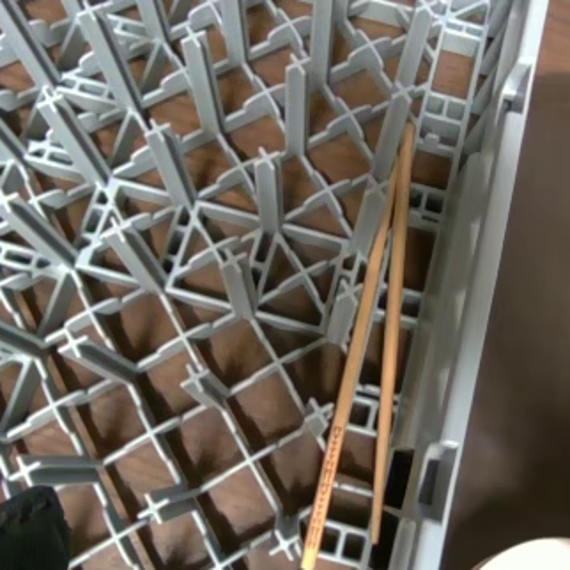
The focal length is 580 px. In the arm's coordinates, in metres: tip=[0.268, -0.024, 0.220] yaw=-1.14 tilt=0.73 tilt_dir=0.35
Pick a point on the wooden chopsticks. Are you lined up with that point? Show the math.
Wooden chopsticks: at (356, 356)
Where the gripper would land, going straight down: (288, 492)
Gap right in the image ≈ 0.035 m
Gap up in the image ≈ 0.072 m
Image right, in the arm's axes = (cos(yaw), sin(yaw)) = (cos(-1.14), sin(-1.14)) = (0.418, -0.909)
Image up, in the arm's axes = (-sin(yaw), cos(yaw)) = (0.909, 0.418)
Move = gap right × image right + gap up × image up = 0.035 × (0.418, -0.909) + 0.072 × (0.909, 0.418) = (0.080, -0.002) m
Goal = tip + move = (0.268, -0.024) + (0.080, -0.002) = (0.348, -0.026) m
Distance to move = √(0.080² + (-0.002)²) = 0.080 m
Lined up (within 0.02 m)? 0.080 ≥ 0.02, so no
